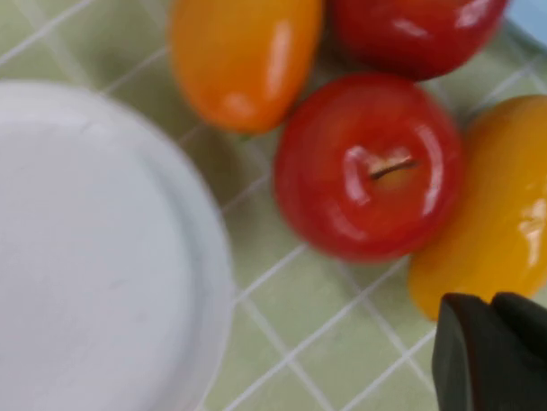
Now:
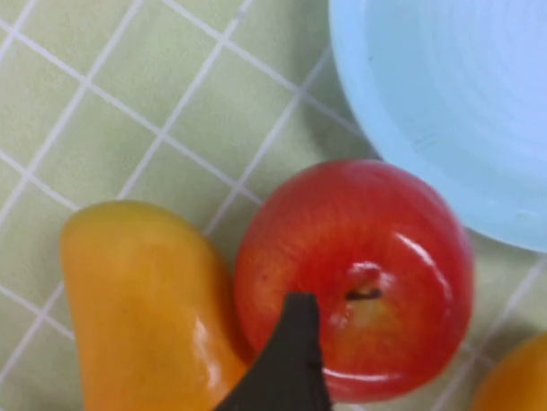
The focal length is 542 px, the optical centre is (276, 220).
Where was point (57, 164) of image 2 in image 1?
out of view
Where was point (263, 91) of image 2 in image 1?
out of view
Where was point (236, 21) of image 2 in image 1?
out of view
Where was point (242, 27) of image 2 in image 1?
out of view
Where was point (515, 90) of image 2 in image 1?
out of view
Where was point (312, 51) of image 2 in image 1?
out of view
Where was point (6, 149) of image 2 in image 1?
out of view
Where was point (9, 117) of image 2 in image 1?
out of view
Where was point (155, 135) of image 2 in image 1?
out of view
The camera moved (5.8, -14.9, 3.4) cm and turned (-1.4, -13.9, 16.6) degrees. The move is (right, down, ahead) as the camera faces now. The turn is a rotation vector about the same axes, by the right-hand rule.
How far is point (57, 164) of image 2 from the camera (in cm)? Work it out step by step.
Same point in image 1: out of view, so can't triangulate
Estimated depth ≈ 24.2 cm
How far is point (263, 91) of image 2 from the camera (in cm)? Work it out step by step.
Same point in image 1: out of view, so can't triangulate
Estimated depth ≈ 22.9 cm
